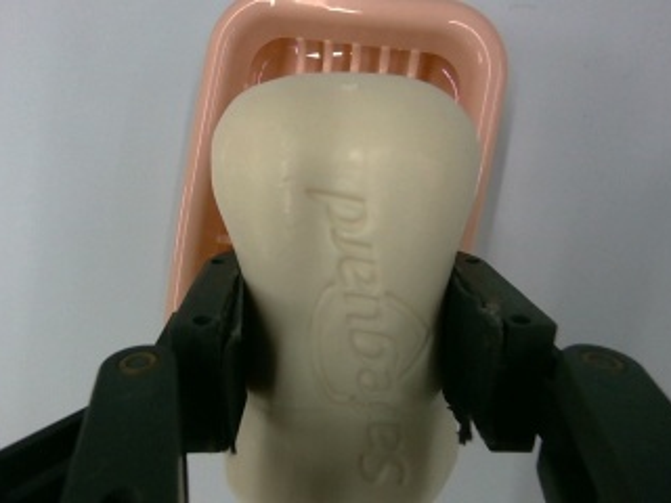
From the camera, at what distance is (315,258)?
0.076 metres

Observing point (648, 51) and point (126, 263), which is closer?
point (648, 51)

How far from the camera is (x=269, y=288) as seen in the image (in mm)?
79

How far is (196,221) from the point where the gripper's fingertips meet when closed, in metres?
0.055

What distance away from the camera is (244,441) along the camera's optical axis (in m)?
0.089

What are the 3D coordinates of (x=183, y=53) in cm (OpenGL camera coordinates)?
(-5.8, 7.6, -17.0)

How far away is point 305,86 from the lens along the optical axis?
0.077 m

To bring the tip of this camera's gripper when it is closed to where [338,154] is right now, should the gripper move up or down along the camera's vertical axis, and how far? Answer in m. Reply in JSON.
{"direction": "up", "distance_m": 0.023}

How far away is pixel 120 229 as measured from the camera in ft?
0.581

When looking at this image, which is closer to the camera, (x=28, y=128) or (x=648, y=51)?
(x=648, y=51)

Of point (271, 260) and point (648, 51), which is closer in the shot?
point (271, 260)

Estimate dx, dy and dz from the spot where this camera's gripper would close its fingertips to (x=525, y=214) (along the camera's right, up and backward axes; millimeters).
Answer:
(61, 20, -41)

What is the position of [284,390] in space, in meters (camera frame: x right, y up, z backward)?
(-0.009, -0.025, -0.082)

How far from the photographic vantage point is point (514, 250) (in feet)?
0.513

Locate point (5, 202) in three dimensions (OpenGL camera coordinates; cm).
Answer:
(-14.2, 2.1, -18.5)

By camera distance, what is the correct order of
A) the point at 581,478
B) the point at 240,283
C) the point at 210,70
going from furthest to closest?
1. the point at 210,70
2. the point at 240,283
3. the point at 581,478

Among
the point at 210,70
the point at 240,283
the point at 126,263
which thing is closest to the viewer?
the point at 240,283

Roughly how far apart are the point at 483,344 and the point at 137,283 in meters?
0.145

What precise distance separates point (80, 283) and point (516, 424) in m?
0.172

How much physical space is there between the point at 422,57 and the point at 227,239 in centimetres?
8.3

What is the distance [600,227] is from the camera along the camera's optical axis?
0.499ft

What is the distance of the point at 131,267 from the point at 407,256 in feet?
0.450

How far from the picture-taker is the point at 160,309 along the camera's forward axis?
176mm

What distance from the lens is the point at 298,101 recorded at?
76mm

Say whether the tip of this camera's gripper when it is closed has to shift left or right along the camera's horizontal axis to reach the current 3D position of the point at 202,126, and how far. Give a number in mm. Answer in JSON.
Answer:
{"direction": "left", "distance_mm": 43}
